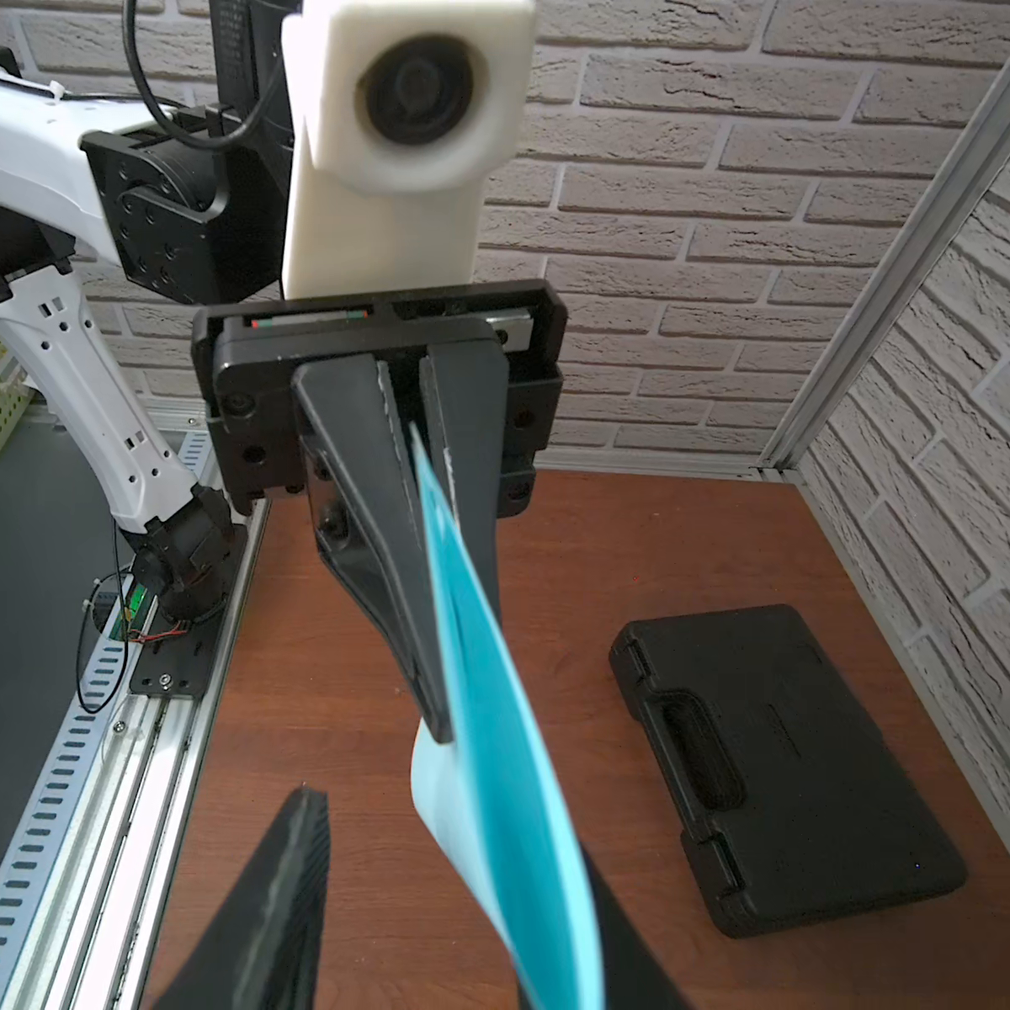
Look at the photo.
After a pan to centre the black case at (810, 836) that stops halfway, on which side of centre does the black case at (810, 836) remain, left or right?
right
If the black case at (810, 836) slid sideways at a constant speed, which way, right or left, would get it out of the photo later?
left
